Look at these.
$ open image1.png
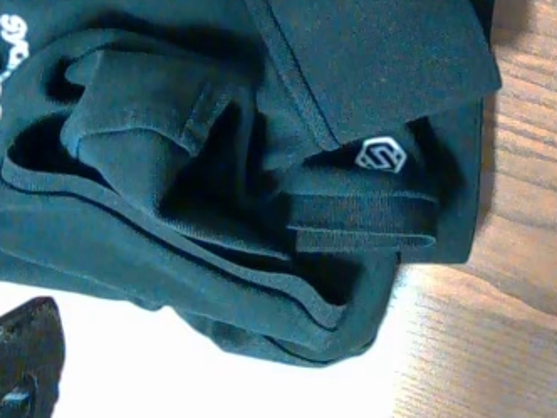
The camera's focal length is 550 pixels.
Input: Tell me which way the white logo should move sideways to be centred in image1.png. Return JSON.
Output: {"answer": "left"}
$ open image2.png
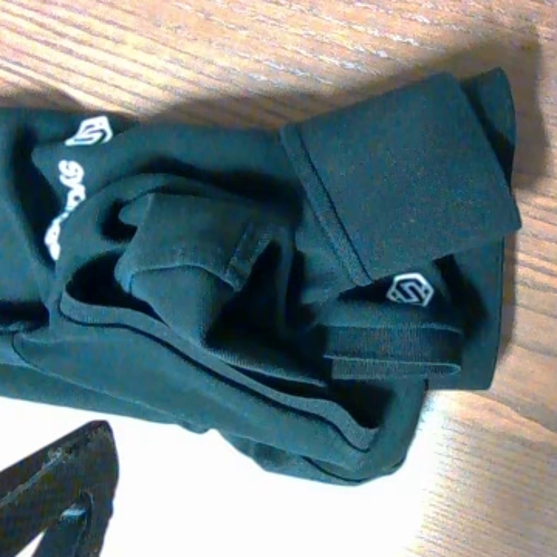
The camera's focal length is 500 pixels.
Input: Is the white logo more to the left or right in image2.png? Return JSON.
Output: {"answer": "right"}
